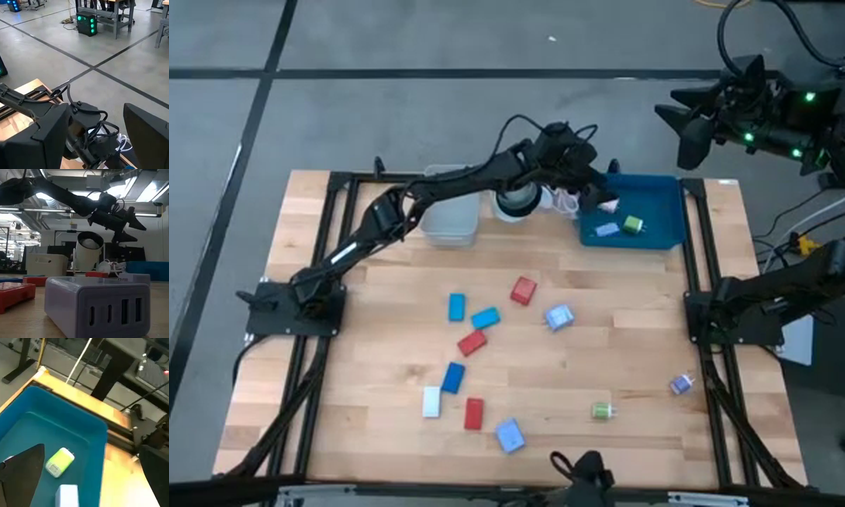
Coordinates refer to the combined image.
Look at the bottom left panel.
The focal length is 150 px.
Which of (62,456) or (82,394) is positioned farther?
(82,394)

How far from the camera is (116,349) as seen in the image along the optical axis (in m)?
0.626

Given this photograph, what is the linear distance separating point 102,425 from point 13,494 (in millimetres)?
281

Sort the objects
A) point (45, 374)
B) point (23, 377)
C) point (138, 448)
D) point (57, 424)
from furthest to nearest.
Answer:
1. point (23, 377)
2. point (45, 374)
3. point (138, 448)
4. point (57, 424)

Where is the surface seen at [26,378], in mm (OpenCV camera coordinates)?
(-728, -546, 1859)

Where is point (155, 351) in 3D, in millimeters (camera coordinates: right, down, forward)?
(1385, -1388, 3004)

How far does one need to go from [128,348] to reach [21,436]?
55.6cm

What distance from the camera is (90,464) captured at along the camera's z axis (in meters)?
0.303

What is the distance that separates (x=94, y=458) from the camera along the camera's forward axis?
0.988ft

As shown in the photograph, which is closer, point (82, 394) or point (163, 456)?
point (163, 456)

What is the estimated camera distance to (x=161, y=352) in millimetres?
2990

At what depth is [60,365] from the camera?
243.4 cm

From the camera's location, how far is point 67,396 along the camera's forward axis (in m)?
0.456

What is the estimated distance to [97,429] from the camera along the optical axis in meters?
0.345

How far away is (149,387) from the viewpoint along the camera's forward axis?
65.1 cm

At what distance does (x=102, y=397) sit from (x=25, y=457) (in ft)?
2.361

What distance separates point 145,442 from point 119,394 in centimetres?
211.8

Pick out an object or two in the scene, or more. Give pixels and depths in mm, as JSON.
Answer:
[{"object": "pale block", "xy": [66, 495], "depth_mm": 227}]
